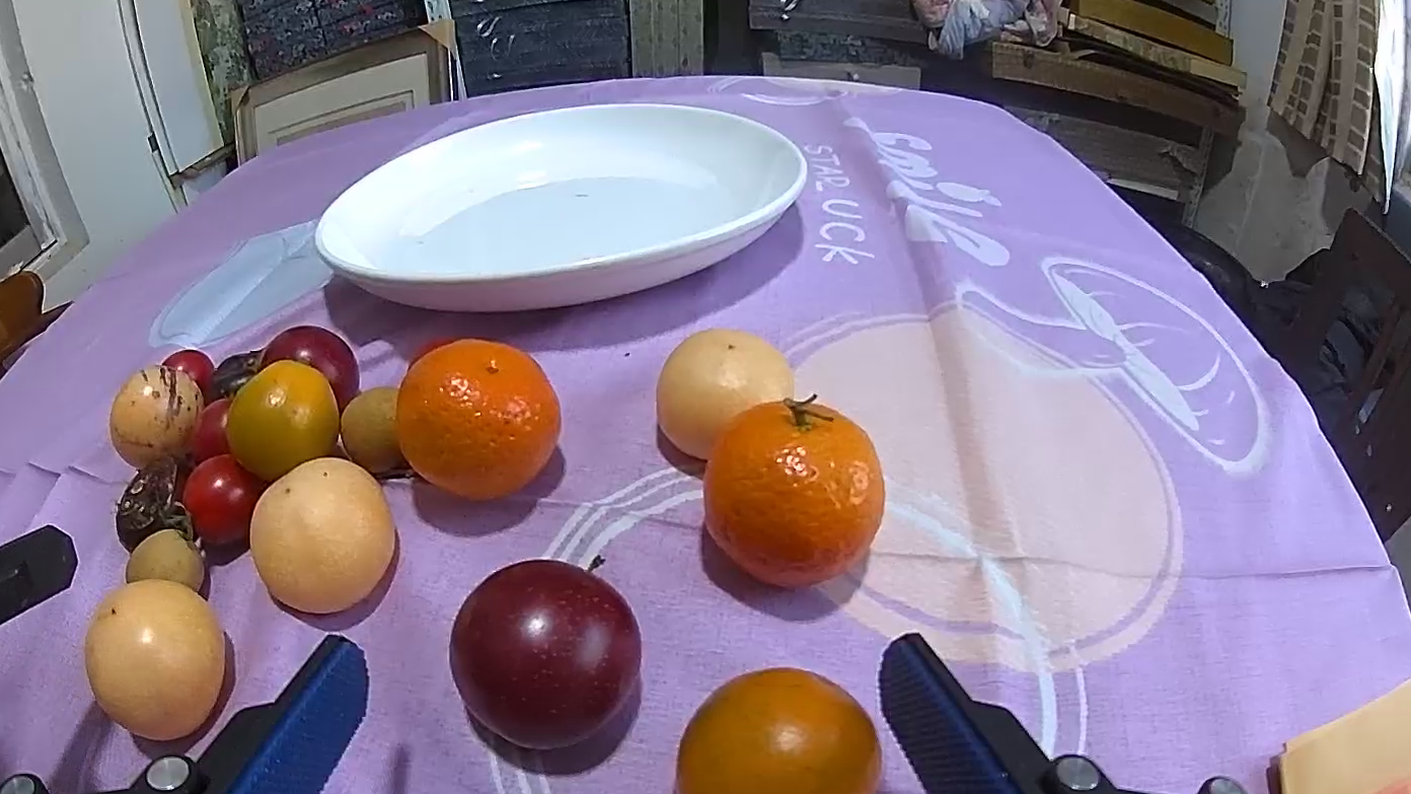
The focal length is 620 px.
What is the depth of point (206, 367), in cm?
23.4
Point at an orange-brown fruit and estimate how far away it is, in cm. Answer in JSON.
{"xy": [777, 764], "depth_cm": 9.6}
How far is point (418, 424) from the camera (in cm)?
16.5
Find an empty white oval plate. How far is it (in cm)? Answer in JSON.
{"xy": [560, 205], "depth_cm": 32.8}
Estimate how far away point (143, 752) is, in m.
0.13
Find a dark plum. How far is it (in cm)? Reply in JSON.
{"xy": [544, 653], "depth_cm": 11.6}
